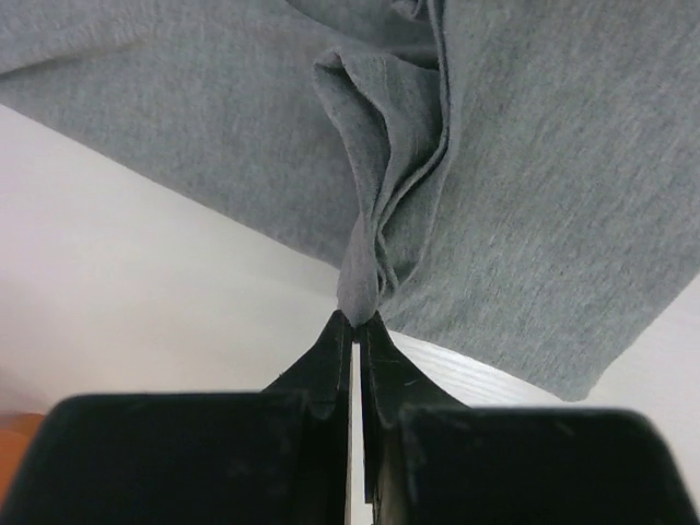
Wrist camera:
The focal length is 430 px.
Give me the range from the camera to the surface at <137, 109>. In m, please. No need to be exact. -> About 0.21m
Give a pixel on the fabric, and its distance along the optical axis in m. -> <524, 164>, 0.17m
